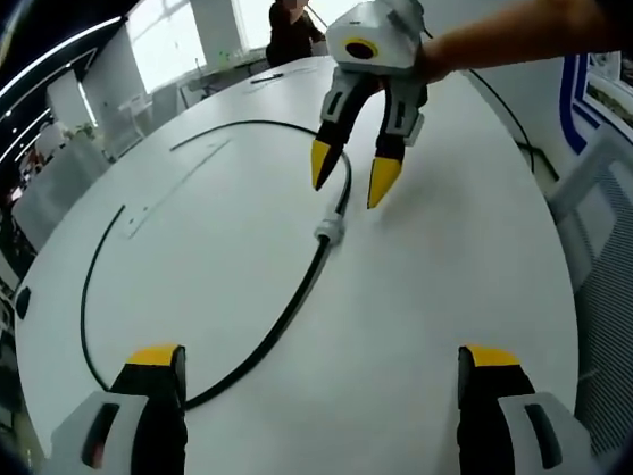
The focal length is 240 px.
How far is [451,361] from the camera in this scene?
0.14m

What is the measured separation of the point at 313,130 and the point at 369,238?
0.929 feet

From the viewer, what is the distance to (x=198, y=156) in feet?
1.44

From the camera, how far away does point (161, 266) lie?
0.795 feet

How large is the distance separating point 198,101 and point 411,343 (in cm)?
357.0

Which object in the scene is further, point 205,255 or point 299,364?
point 205,255

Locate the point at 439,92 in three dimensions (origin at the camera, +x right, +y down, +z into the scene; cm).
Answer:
(36.1, -43.4, 55.2)

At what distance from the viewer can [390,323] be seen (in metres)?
0.17

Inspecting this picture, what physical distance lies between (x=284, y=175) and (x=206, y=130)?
16.10 inches

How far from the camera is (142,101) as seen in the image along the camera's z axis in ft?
7.15

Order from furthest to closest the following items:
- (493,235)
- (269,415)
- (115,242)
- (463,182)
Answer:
(115,242)
(463,182)
(493,235)
(269,415)

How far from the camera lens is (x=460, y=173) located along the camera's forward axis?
277 millimetres

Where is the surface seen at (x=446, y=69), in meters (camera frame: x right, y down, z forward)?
(0.144, -0.190, 0.192)

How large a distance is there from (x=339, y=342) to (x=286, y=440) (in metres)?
0.08

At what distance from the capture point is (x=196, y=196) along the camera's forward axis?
1.081ft

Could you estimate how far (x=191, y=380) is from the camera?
0.498ft

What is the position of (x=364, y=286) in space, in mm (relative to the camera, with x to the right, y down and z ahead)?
(39, 40, 192)

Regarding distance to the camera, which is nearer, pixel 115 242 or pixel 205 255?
pixel 205 255

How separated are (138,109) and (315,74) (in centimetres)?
285.1

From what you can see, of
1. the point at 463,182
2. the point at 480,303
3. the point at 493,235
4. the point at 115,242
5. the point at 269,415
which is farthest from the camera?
the point at 115,242

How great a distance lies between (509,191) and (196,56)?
12.115 feet

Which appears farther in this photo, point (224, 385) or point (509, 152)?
point (509, 152)

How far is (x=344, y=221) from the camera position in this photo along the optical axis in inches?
9.65
